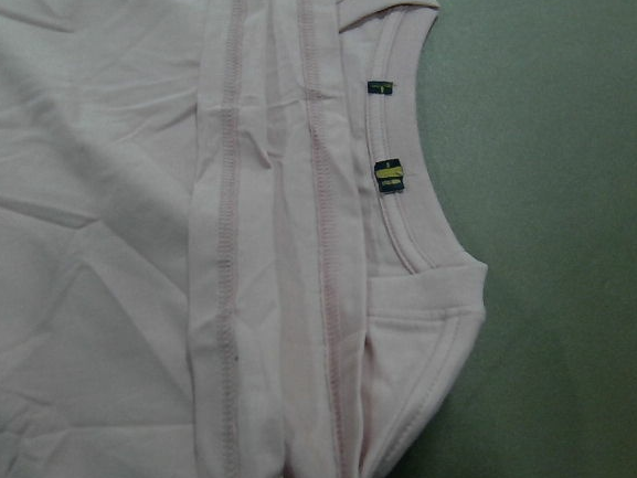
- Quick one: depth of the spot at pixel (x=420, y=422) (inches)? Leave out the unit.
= 7.3
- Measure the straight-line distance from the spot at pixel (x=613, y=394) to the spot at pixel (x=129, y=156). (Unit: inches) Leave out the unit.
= 9.2
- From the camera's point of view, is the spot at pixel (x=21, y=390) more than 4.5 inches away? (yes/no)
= Yes.
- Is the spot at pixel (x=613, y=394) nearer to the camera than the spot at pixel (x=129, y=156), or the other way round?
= spot at pixel (x=613, y=394)
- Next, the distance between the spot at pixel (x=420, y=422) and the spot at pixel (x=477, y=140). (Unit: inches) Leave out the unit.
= 5.3
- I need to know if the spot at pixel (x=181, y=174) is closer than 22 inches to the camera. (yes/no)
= Yes.
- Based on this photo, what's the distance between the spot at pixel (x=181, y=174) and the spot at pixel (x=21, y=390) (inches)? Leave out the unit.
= 4.5
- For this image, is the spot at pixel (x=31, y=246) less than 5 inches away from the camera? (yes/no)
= No.
